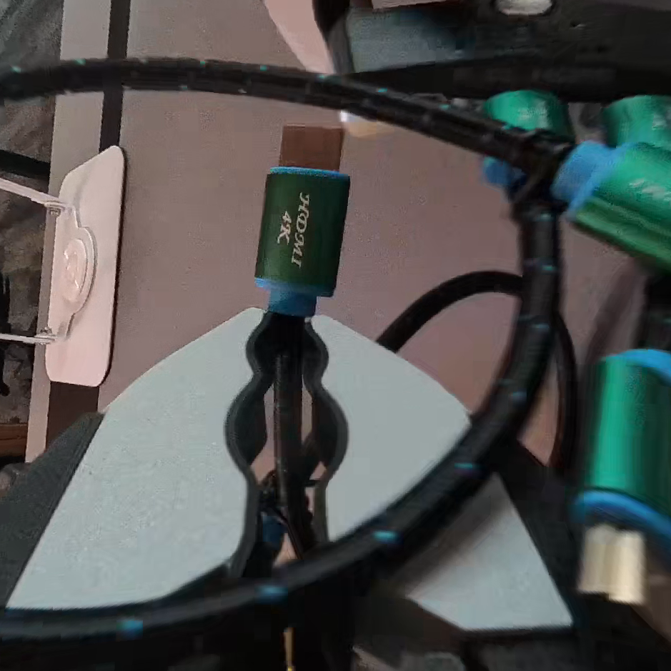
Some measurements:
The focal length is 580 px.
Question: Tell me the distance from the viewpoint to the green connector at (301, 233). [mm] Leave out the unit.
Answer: 128

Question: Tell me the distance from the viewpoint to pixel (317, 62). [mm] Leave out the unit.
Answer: 188

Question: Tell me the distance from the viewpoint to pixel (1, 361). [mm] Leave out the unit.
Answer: 1875

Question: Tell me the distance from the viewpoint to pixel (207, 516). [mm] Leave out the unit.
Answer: 75

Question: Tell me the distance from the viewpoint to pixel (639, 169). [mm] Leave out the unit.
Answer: 96

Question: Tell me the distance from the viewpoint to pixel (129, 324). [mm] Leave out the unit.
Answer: 487

